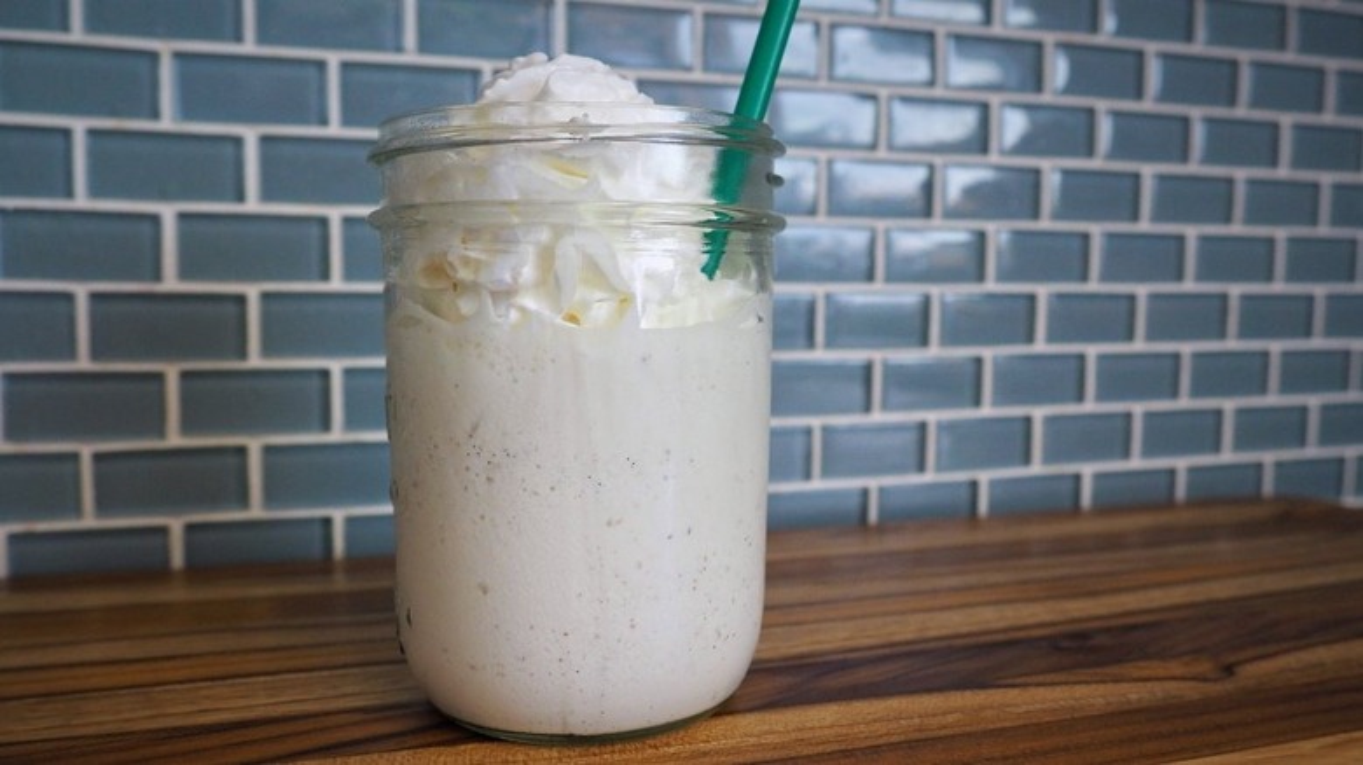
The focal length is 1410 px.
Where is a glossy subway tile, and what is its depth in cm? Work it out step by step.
Pixel: (166, 327)
Edge pixels: (91, 327), (245, 327)
Span in the image = 245 − 91 = 154 px
Actual span ≈ 4.8 cm
Depth = focal length × actual span / span in the image = 1410 × 4.8 / 154 = 43.9 cm
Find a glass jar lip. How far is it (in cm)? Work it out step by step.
Pixel: (568, 126)
Edge pixels: (380, 126), (767, 126)
Span in the image = 767 − 380 = 387 px
Actual span ≈ 8.0 cm
Depth = focal length × actual span / span in the image = 1410 × 8.0 / 387 = 29.1 cm
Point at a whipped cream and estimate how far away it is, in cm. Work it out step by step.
Pixel: (551, 238)
Edge pixels: (387, 168), (757, 276)
Span in the image = √((757 − 387)² + (276 − 168)²) = 385 px
Actual span ≈ 7.9 cm
Depth = focal length × actual span / span in the image = 1410 × 7.9 / 385 = 28.9 cm
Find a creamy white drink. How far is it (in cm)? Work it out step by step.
Pixel: (575, 418)
Edge pixels: (549, 62), (591, 732)
Span in the image = √((591 − 549)² + (732 − 62)²) = 671 px
Actual span ≈ 14.0 cm
Depth = focal length × actual span / span in the image = 1410 × 14.0 / 671 = 29.4 cm
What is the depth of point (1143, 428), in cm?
55.6
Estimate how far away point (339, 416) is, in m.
0.454
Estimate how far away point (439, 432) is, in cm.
29.8
